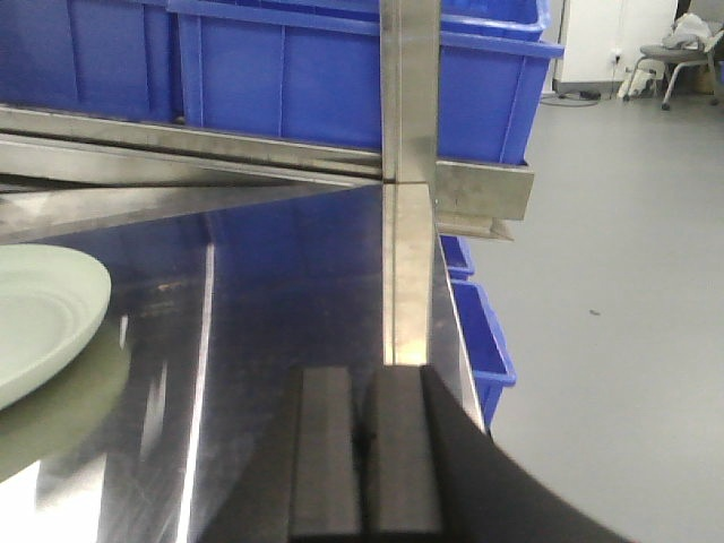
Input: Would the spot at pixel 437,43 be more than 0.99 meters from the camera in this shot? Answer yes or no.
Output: no
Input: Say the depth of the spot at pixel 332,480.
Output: 0.08 meters
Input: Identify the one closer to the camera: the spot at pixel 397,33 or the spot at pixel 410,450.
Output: the spot at pixel 410,450
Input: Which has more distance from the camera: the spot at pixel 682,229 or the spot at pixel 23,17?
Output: the spot at pixel 682,229
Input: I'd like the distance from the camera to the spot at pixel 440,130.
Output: 0.70 meters
